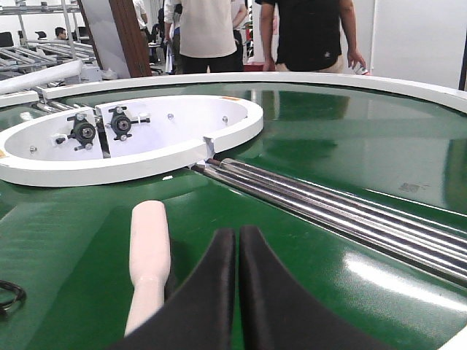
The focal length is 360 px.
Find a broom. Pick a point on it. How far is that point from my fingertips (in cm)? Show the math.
Where the fingertips would meet: pixel (233, 253), depth ≈ 12.0 cm
Broom: pixel (149, 255), depth ≈ 32.6 cm
Forward = object depth - fingertip depth = 32.6 - 12.0 = 20.6 cm
Right of the fingertips ≈ -7.5 cm
Down from the fingertips ≈ 5.3 cm
Distance = sqrt(forward^2 + right^2 + down^2) = sqrt(20.6^2 + (-7.5)^2 + 5.3^2) = 22.6 cm
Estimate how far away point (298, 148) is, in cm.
74.9
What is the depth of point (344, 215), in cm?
48.0
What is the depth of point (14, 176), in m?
0.636
